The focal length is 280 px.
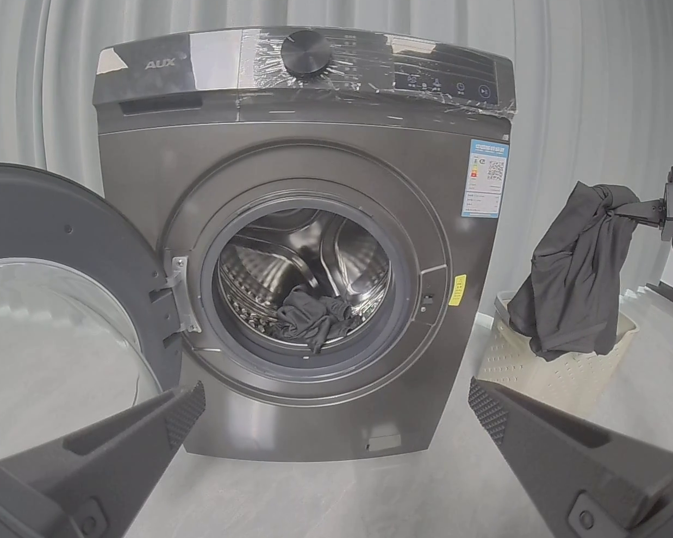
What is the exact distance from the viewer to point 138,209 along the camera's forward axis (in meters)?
0.340

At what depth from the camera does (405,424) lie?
0.576 metres

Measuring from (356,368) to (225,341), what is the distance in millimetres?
229

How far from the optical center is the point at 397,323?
0.460 metres

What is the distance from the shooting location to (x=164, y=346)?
366 mm

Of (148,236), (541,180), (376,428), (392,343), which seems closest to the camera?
(148,236)

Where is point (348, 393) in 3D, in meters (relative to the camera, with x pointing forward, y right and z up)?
(0.515, 0.022, -0.236)

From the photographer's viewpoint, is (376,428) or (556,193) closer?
(376,428)

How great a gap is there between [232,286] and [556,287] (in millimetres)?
560

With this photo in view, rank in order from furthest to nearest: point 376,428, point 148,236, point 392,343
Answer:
point 376,428 → point 392,343 → point 148,236

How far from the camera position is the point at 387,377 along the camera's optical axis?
50.5cm

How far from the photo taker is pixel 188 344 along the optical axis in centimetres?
44.7

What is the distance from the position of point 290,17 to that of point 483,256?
0.881 meters

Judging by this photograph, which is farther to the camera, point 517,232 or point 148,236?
point 517,232

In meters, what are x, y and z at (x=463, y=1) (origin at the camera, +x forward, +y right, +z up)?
(0.642, 0.434, 0.879)

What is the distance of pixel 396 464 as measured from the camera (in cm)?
61.6

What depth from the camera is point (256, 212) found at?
0.360m

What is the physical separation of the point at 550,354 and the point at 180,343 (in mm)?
593

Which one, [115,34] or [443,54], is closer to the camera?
[443,54]

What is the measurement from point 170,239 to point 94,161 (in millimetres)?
759

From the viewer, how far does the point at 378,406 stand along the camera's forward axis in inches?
21.17

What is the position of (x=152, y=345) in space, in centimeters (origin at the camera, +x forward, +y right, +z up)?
(34.2, -25.2, -11.0)

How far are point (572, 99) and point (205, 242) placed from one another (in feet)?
4.434
